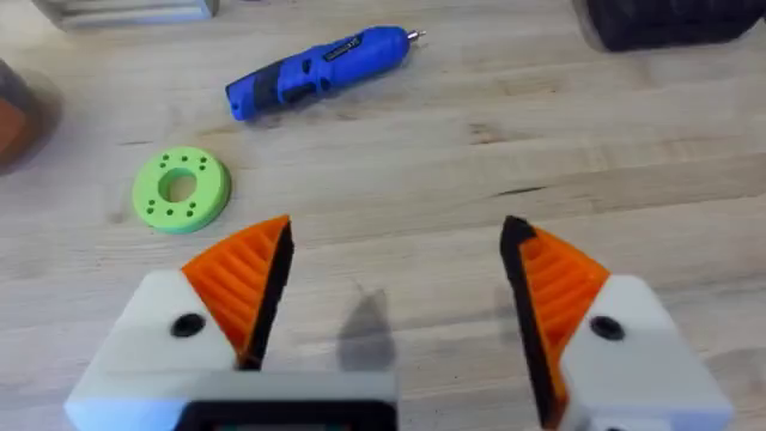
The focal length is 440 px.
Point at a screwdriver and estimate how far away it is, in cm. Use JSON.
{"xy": [317, 72], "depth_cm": 45.3}
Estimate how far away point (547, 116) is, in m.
0.479
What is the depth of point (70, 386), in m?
0.377
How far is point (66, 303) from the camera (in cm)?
40.3
